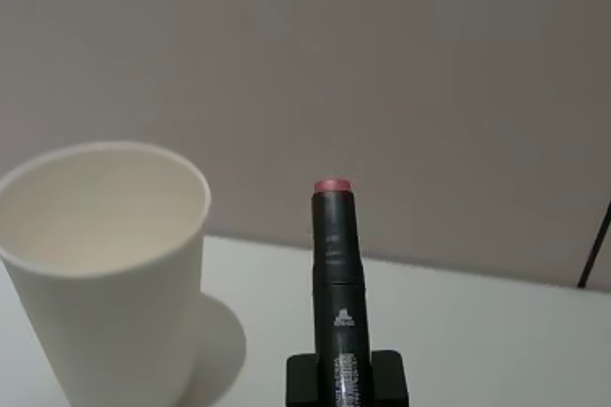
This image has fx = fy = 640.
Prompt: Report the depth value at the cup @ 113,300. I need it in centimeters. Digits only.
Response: 23.7

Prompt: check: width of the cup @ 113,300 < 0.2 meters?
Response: Yes

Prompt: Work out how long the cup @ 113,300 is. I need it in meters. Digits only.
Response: 0.125

